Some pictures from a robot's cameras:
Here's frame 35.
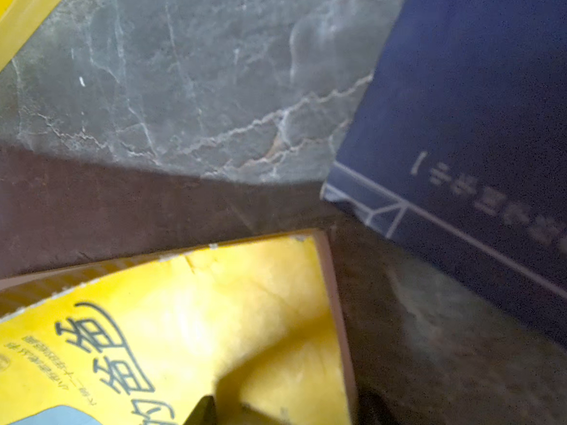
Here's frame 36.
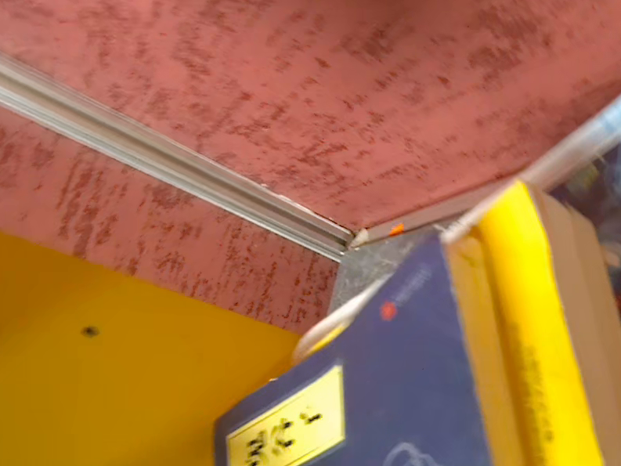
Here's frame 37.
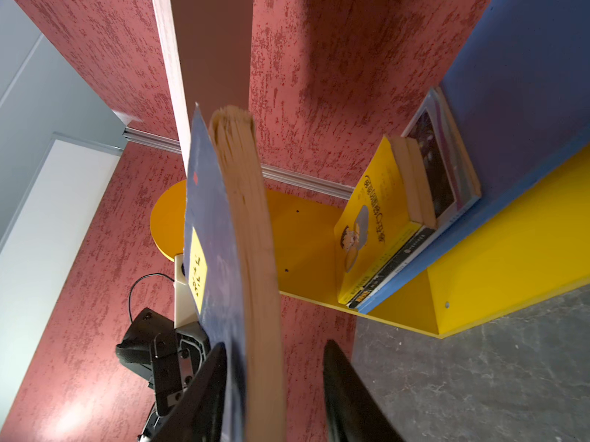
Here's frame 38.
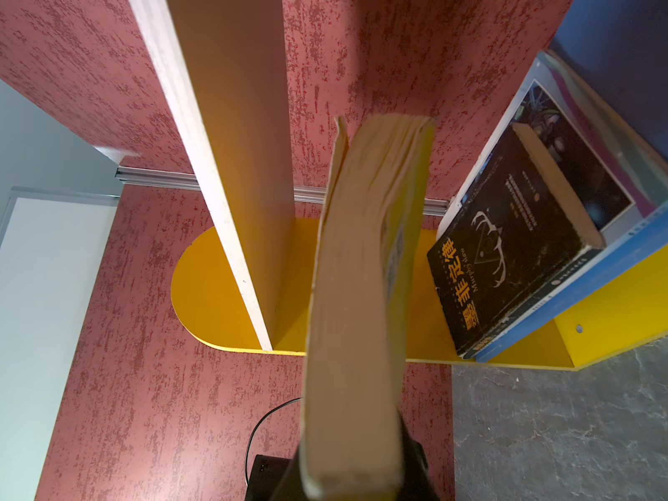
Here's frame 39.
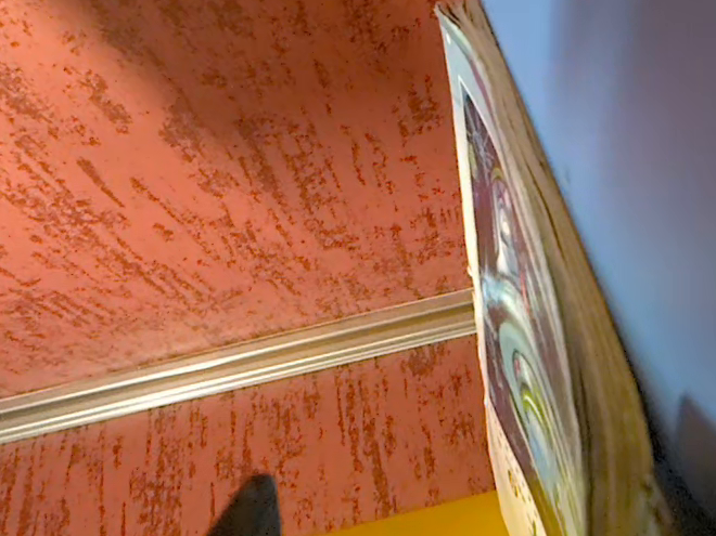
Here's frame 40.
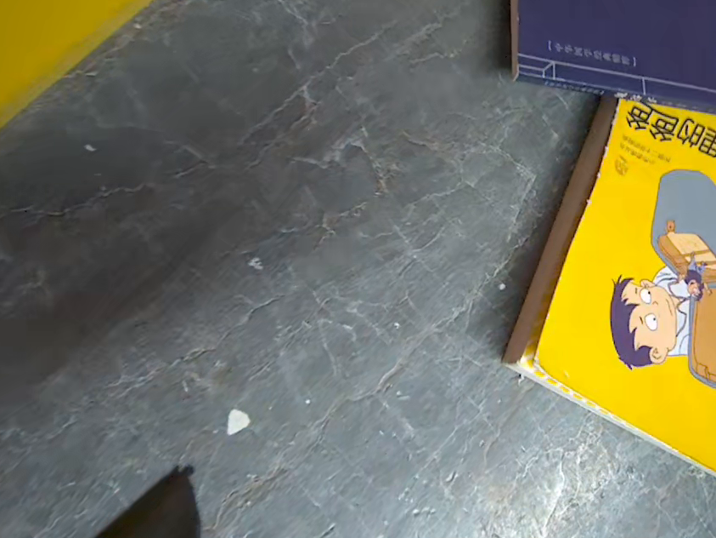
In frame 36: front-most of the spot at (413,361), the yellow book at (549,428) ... the yellow book at (549,428)
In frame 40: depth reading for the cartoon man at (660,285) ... 26.6 centimetres
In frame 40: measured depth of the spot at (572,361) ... 24.5 centimetres
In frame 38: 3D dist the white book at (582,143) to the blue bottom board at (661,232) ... 8.3 centimetres
